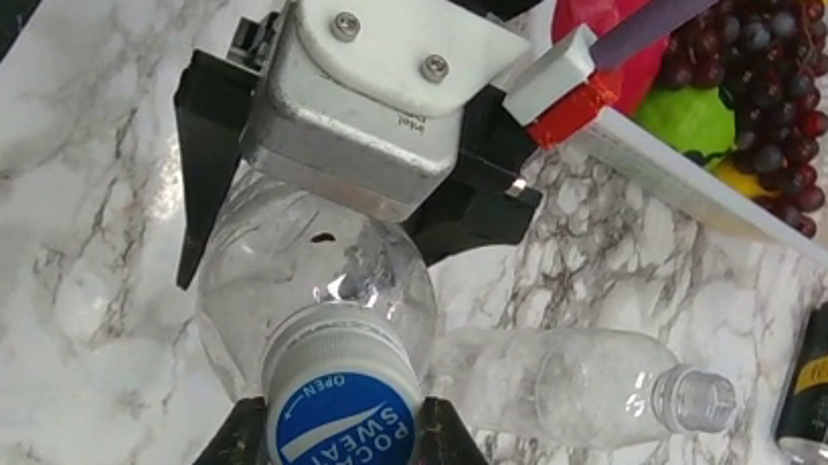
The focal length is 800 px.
(1) In a horizontally mirrored copy of this shot, the bottle at pixel <573, 387> sits on which side of the cap at pixel <341, 381>, right or left?
Solution: left
(2) Would moving the gripper leftward in the image take it from the cap at pixel <341, 381> toward the bottle at pixel <573, 387>?
Solution: no
(3) If the gripper traveled in a straight line from the camera to each object, which trip would be longer, the bottle at pixel <573, 387> or the cap at pixel <341, 381>?
Solution: the bottle
